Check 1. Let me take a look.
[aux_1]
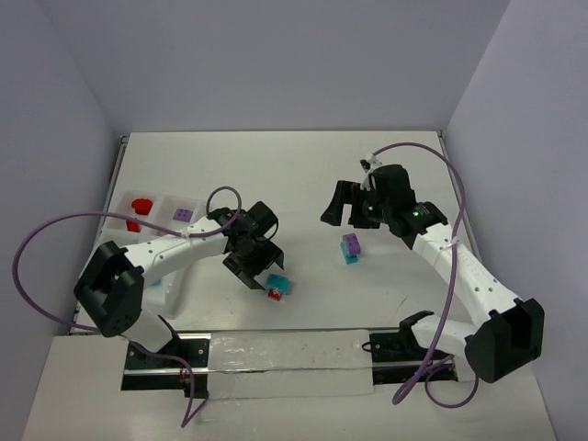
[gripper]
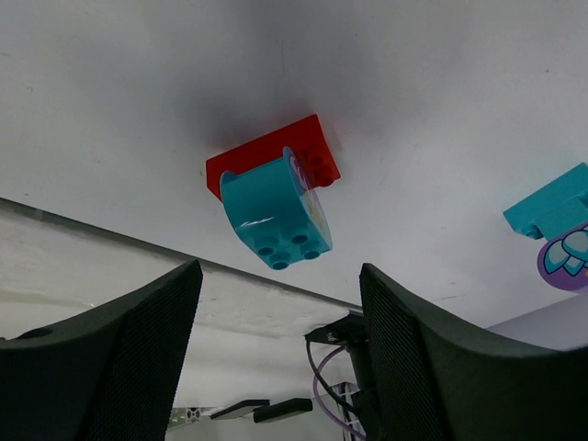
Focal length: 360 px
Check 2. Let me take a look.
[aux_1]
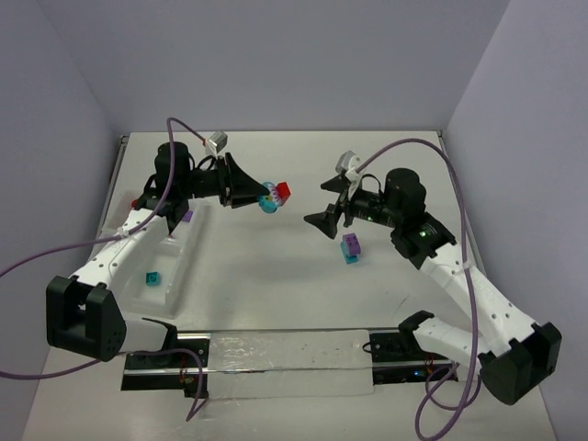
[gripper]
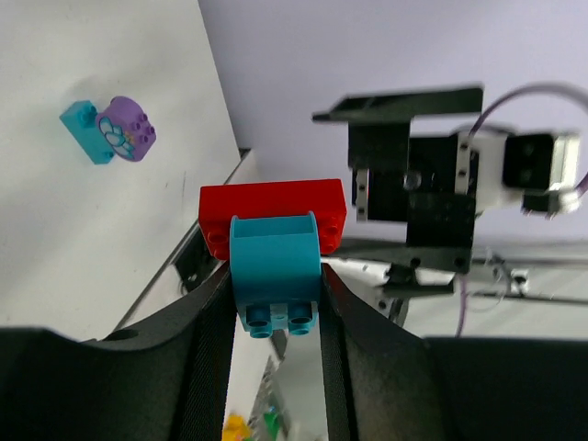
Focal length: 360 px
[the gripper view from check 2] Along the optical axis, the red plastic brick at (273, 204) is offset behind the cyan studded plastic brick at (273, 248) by 2.8 cm.
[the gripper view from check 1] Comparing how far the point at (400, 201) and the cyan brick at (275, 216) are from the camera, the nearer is the cyan brick at (275, 216).
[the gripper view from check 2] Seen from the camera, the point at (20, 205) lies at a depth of 33.1 cm.
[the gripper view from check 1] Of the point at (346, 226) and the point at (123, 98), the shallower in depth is the point at (123, 98).
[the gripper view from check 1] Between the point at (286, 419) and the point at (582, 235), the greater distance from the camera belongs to the point at (286, 419).
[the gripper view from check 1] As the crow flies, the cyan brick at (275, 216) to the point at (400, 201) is 13.4 cm.
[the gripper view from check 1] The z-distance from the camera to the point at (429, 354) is 7.2 cm.
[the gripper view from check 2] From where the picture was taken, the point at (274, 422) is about 94.7 cm away.
